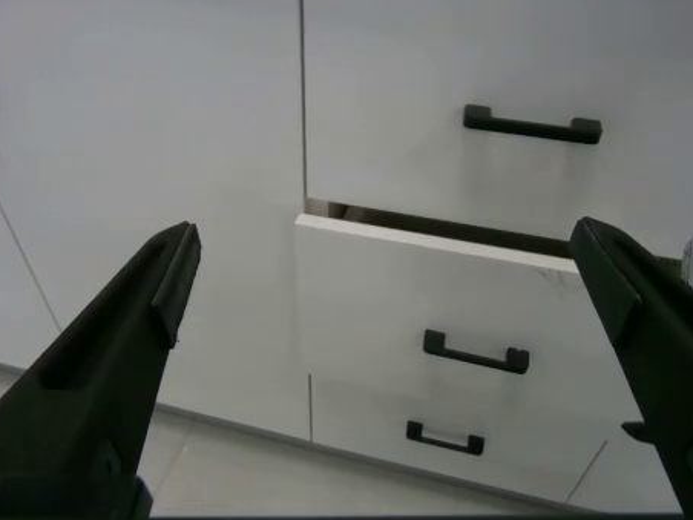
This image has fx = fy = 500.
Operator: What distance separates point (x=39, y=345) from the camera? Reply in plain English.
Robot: The depth of point (x=39, y=345) is 71.9 cm.
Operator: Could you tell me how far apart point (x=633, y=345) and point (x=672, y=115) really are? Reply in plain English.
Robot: From point (x=633, y=345) to point (x=672, y=115) it is 33.4 cm.
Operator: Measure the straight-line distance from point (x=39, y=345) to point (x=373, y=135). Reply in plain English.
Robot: From point (x=39, y=345) to point (x=373, y=135) it is 59.3 cm.
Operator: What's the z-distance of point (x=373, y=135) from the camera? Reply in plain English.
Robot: The camera sees point (x=373, y=135) at a depth of 41.9 cm.
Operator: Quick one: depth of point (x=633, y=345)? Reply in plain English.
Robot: The distance from the camera to point (x=633, y=345) is 10.2 cm.
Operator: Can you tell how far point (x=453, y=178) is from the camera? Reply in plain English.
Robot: Looking through the camera, point (x=453, y=178) is about 42.5 cm away.
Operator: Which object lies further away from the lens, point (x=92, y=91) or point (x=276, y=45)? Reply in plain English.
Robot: Comparing point (x=92, y=91) with point (x=276, y=45), the object at greater depth is point (x=92, y=91).
